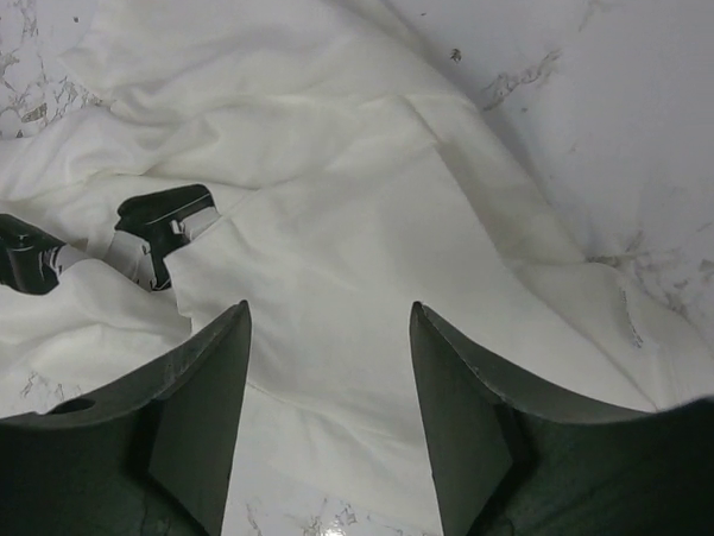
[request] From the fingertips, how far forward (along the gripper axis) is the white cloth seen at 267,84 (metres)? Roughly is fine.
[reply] The approach-axis offset between the TCP and the white cloth seen at 267,84 is 0.16 m.
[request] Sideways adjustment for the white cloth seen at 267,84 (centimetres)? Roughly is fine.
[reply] The sideways correction needed to align the end effector with the white cloth seen at 267,84 is 3 cm left.
